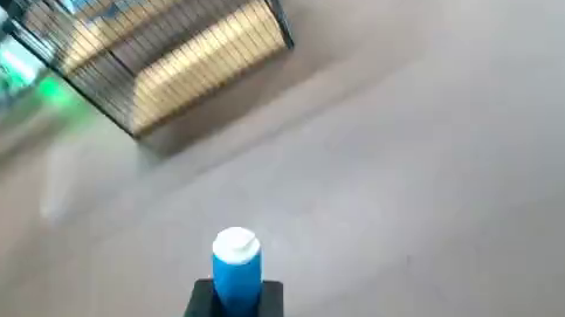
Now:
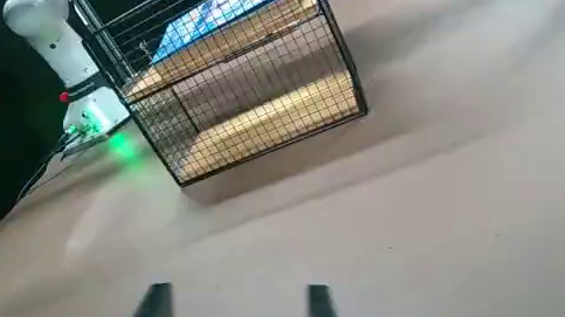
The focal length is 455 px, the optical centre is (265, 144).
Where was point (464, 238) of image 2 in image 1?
[387, 170]
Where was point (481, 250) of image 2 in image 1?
[400, 181]
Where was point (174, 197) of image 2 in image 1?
[132, 151]
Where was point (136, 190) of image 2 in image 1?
[89, 145]
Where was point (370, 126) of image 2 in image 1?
[298, 62]
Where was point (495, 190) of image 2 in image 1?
[407, 124]
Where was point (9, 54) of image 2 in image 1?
out of view
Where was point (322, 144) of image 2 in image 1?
[257, 84]
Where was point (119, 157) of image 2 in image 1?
[58, 108]
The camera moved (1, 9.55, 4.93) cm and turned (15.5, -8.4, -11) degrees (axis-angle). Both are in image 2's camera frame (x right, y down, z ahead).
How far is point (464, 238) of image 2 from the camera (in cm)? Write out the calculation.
Same point in image 1: (387, 170)
Lens distortion: small
Corrected for the turn = (387, 170) rotated by (-15.5, 8.4, 11) degrees = (452, 336)
Shift in y = 336 - 238 = 98 px
Pixels from centre = 336 - 144 = 192 px
Depth = (focal length · move down - pixels from centre · move ahead) / shift = (455 · 9.55 - 192 · 4.93) / 98 = (4345.25 - 946.56) / 98 = 3398.69 / 98 = 34.7 cm
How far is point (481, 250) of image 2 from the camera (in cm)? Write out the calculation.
Same point in image 1: (400, 181)
Lens distortion: small
Corrected for the turn = (400, 181) rotated by (-15.5, 8.4, 11) degrees = (466, 353)
Shift in y = 353 - 250 = 103 px
Pixels from centre = 353 - 144 = 209 px
Depth = (focal length · move down - pixels from centre · move ahead) / shift = (455 · 9.55 - 209 · 4.93) / 103 = (4345.25 - 1030.37) / 103 = 3314.88 / 103 = 32.2 cm
